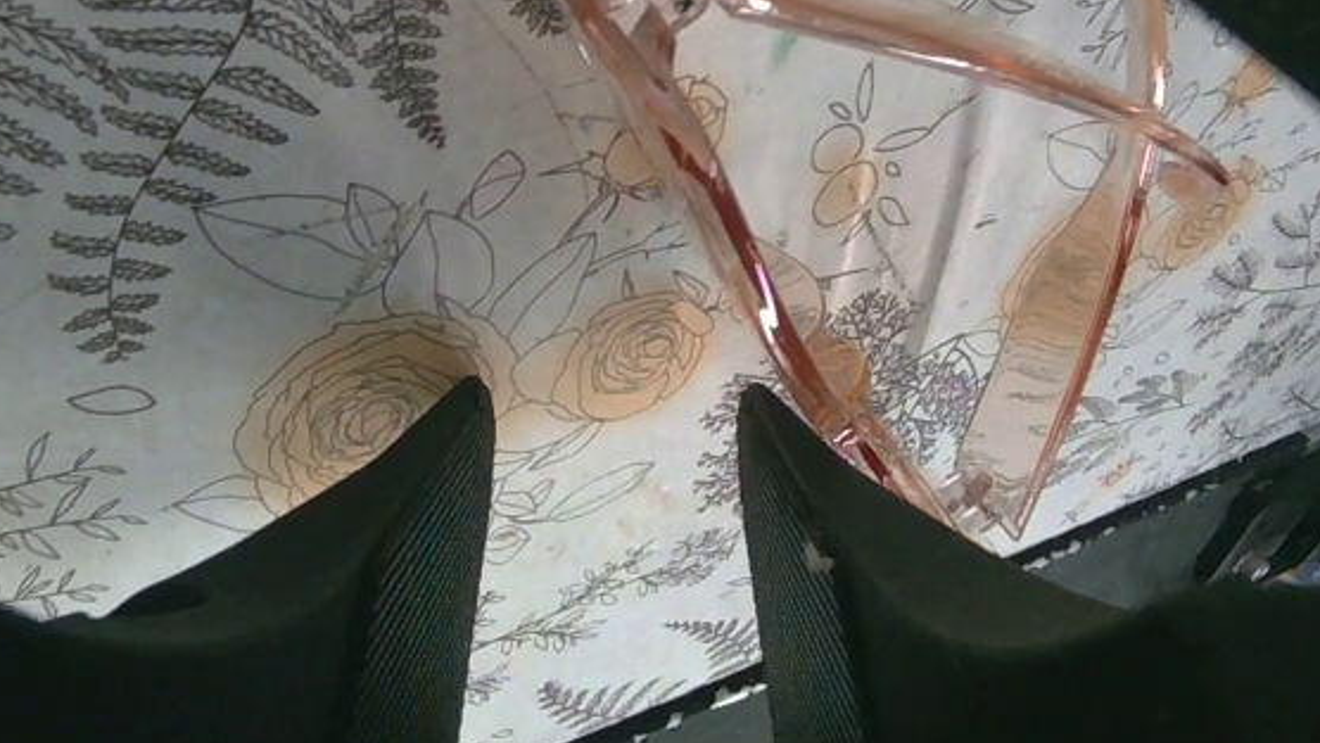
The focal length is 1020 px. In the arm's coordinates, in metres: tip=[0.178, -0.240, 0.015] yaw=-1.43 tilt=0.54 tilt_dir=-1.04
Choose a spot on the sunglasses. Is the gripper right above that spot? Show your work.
Sunglasses: pixel (737, 198)
Going straight down, the gripper lands at: (583, 353)
Offset right in the image ≈ 0.024 m
Offset up in the image ≈ 0.022 m
Image right, in the arm's axes = (cos(yaw), sin(yaw)) = (cos(-1.43), sin(-1.43)) = (0.140, -0.990)
Image up, in the arm's axes = (-sin(yaw), cos(yaw)) = (0.990, 0.140)
Move = offset right × image right + offset up × image up = 0.024 × (0.140, -0.990) + 0.022 × (0.990, 0.140) = (0.025, -0.021) m
New position = tip + move = (0.178, -0.240) + (0.025, -0.021) = (0.203, -0.261) m
Length of the move = √(0.025² + (-0.021)²) = 0.033 m
Lined up (within 0.02 m)? 0.033 ≥ 0.02, so no
